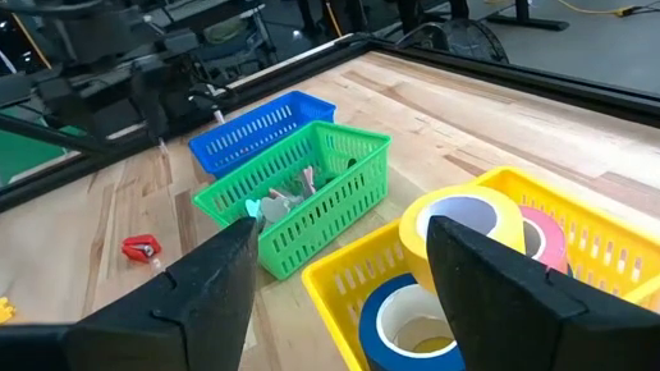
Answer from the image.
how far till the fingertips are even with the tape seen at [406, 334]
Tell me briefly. The tape seen at [406, 334]: 7.4 centimetres.
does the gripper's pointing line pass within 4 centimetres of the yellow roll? nope
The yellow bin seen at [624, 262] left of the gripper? nope
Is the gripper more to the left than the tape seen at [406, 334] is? yep
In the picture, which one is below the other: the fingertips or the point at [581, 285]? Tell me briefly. In the picture, the point at [581, 285] is below the fingertips.
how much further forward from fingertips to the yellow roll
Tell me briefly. About 10.5 centimetres.
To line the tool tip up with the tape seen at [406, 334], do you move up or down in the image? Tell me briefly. In the picture, down.
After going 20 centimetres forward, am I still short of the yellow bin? nope
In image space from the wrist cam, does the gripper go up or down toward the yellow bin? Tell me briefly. Needs to go down.
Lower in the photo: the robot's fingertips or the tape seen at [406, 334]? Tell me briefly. The tape seen at [406, 334] is lower in the photo.
